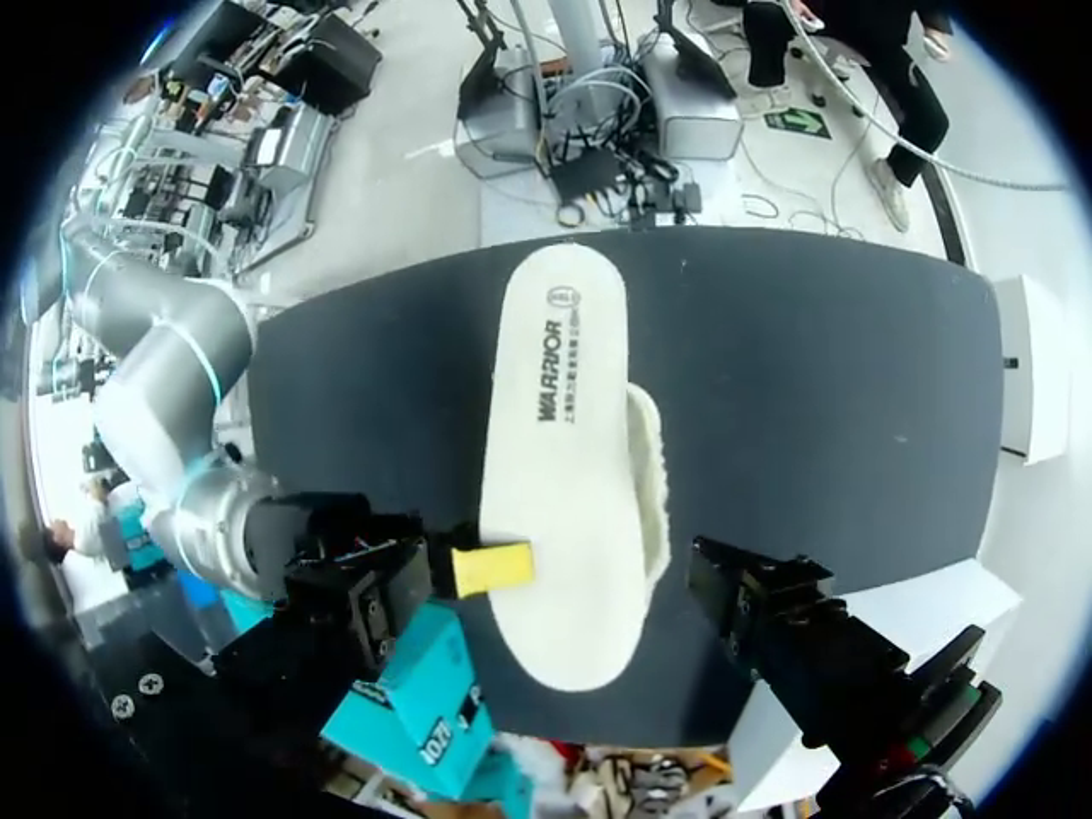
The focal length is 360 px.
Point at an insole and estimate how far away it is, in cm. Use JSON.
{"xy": [558, 476], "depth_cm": 17.5}
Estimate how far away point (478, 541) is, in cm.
17.5
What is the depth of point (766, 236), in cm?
26.8
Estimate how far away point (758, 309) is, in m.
0.281
